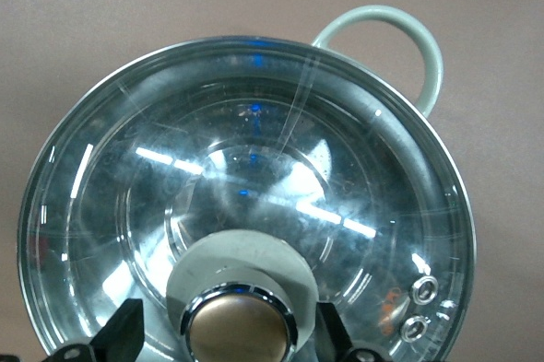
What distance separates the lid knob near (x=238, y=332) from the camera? 5.2 inches
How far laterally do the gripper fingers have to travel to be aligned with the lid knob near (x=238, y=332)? 0.2 inches to the right
